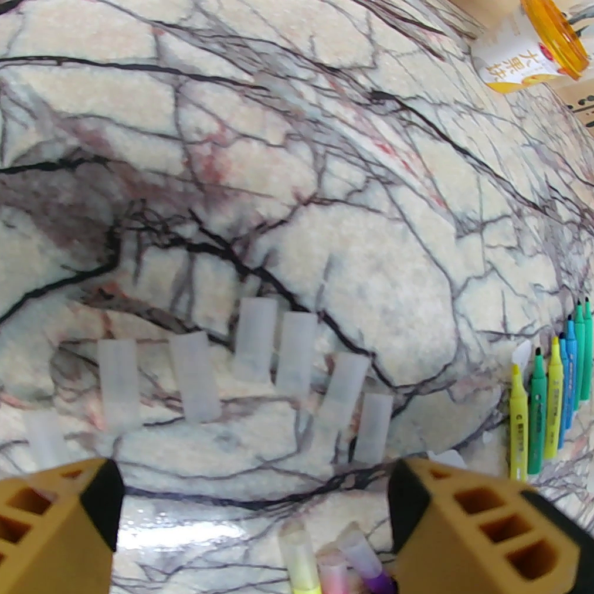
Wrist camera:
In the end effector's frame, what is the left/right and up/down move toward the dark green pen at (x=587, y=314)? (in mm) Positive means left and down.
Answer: -384, 85
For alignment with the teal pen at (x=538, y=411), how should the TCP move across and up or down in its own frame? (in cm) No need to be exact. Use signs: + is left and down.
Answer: -25, 12
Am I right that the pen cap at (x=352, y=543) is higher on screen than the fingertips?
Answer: no
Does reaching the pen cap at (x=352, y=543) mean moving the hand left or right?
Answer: right
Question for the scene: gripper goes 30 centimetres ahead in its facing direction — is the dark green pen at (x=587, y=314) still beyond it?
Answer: no
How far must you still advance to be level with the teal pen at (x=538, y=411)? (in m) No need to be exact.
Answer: 0.10
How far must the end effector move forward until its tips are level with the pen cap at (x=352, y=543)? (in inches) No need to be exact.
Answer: 1
